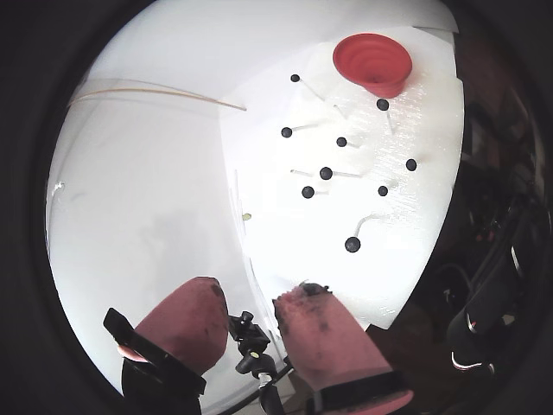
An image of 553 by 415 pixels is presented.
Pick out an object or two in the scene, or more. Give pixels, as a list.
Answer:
- thin wooden stick [155,91]
- small black clamp mount [251,341]

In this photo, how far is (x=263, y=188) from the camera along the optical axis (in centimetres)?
18.2

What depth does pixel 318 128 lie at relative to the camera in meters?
0.18

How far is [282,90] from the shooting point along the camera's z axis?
0.619ft
